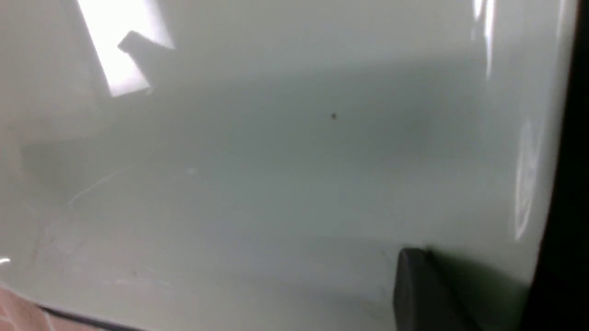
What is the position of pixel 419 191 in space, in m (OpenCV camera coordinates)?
(0.031, 0.005, 0.110)

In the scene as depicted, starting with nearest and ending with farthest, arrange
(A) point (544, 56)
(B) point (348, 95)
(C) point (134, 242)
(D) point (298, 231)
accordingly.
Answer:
(A) point (544, 56) → (B) point (348, 95) → (D) point (298, 231) → (C) point (134, 242)

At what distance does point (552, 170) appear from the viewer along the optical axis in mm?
92

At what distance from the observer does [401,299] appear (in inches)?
3.44

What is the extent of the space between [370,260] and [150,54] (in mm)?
92

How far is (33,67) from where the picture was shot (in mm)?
155

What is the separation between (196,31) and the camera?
118mm

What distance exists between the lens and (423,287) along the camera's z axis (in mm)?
92

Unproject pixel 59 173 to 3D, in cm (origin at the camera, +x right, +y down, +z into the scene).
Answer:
(-10.3, 0.0, 17.8)

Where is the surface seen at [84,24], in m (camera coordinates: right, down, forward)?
(-0.071, -0.048, 0.135)

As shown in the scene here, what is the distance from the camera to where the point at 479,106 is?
0.313 ft

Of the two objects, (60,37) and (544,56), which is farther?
(60,37)

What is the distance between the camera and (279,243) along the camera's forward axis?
5.43 inches

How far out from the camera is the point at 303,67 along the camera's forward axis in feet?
0.356

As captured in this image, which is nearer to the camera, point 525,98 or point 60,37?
point 525,98

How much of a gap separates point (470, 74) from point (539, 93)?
0.047 feet

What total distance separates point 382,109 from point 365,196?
26mm

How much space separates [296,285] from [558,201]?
0.084 meters

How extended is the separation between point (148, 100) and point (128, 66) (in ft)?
0.039

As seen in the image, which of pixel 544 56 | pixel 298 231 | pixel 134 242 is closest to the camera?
pixel 544 56

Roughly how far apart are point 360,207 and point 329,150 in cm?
1.9

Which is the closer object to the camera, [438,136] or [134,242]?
[438,136]

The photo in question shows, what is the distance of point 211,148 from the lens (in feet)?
0.438
